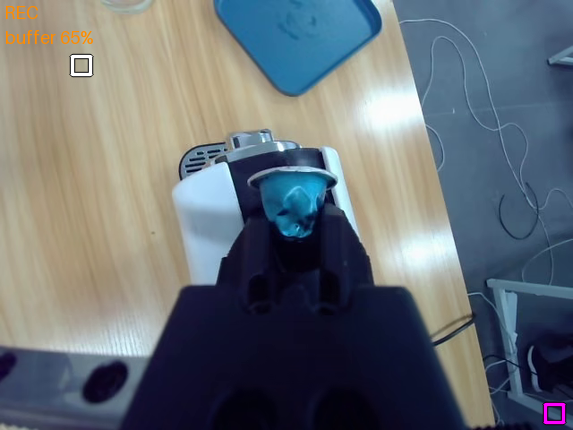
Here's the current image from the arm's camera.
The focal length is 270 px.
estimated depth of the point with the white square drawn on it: 0.286 m
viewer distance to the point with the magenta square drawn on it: 1.349 m
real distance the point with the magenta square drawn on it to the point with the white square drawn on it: 2.291 m
